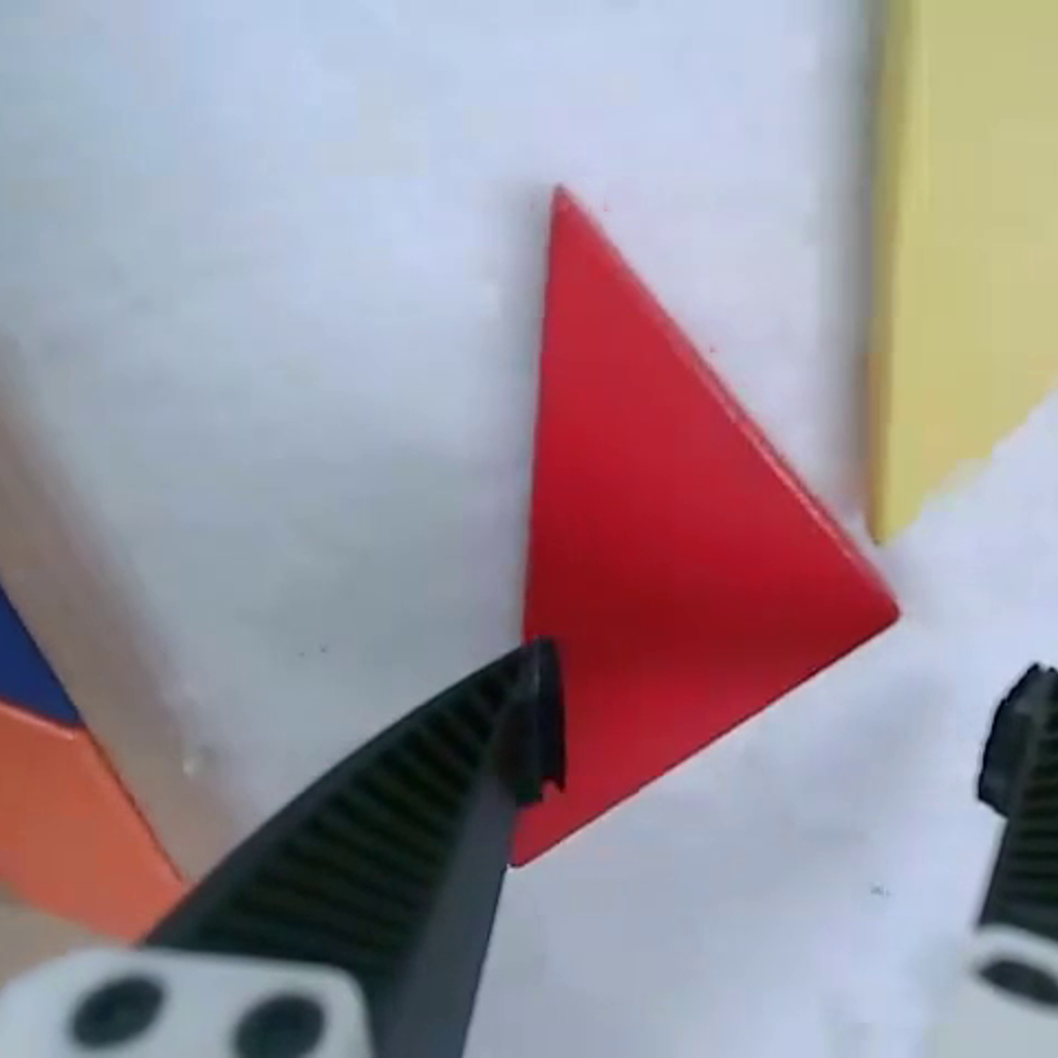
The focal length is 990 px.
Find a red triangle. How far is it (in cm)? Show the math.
Location: (695, 585)
Endpoints: (533, 527), (850, 541)
Span in the image = √((850 - 533)² + (541 - 527)²) = 317 px
True span ≈ 4.0 cm
Distance from the camera = focal length · true span / span in the image = 990 · 4.0 / 317 = 12.5 cm
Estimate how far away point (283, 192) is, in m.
0.114
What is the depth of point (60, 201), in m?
0.115
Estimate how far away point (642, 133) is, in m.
0.110
